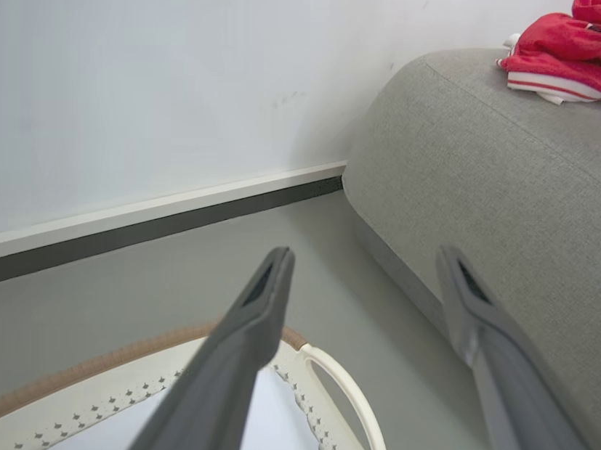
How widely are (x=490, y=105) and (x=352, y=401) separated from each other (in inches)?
12.60

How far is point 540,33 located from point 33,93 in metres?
0.513

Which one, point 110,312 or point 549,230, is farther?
point 110,312

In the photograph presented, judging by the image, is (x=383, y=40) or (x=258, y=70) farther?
(x=383, y=40)

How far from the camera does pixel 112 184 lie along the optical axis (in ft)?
1.553

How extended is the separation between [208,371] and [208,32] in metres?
0.422

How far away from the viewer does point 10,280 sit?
47.7 cm

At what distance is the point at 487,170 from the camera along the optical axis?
1.116 feet

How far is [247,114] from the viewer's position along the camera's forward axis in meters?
0.504

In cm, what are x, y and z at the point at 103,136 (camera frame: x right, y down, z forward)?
(-21.6, -9.8, 42.8)

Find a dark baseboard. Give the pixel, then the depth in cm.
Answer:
(112, 236), 51.9 cm

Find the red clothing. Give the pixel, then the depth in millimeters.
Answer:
(589, 54), 316 millimeters

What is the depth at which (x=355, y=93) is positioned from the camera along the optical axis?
58.2cm

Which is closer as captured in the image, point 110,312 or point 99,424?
point 99,424

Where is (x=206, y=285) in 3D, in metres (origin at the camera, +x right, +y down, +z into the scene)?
(-0.129, 0.085, 0.519)

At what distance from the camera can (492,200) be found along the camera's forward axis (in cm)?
33.8

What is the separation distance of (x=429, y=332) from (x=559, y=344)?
21.9 cm

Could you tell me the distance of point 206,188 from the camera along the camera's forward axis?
21.85 inches

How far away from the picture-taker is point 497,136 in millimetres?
338
